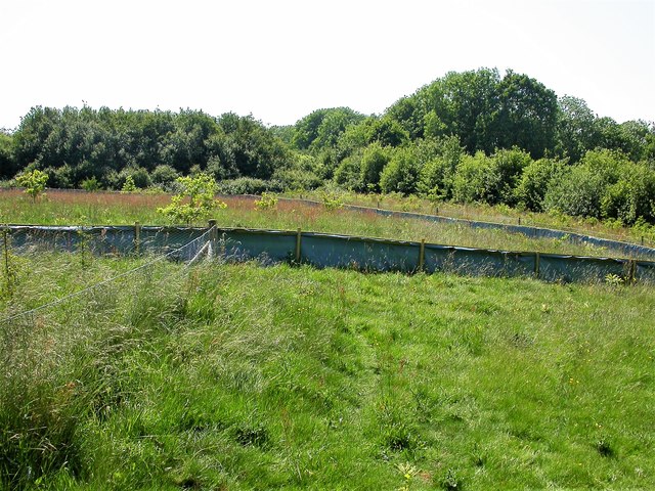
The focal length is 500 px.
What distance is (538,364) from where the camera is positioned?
700cm

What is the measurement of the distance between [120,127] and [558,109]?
5891cm

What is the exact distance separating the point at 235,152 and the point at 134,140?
9828 millimetres

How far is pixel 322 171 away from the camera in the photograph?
61.6 m

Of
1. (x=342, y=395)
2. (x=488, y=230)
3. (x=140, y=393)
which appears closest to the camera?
(x=140, y=393)

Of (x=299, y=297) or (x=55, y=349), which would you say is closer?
(x=55, y=349)

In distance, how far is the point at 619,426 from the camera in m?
5.91

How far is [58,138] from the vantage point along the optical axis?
44.8 metres

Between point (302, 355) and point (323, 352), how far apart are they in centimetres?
50

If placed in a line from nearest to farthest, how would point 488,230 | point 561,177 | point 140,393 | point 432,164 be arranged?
point 140,393 → point 488,230 → point 561,177 → point 432,164

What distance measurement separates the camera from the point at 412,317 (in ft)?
28.9

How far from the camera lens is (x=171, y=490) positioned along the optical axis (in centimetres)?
339

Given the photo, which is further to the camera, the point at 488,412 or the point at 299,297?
the point at 299,297

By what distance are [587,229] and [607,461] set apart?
70.3 feet

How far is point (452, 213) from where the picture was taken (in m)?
30.1

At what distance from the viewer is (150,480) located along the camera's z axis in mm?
3422

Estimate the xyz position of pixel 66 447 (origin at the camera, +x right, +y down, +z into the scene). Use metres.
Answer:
(-1.76, 1.36, 3.35)

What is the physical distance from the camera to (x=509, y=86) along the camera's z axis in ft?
230

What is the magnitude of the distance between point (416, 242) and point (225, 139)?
40.2 meters

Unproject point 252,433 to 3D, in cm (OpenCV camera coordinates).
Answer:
(-65, 162, 430)

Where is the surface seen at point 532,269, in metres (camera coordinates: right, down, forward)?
(5.50, 0.64, 13.36)

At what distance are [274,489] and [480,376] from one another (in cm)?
363

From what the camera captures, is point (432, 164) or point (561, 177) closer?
point (561, 177)
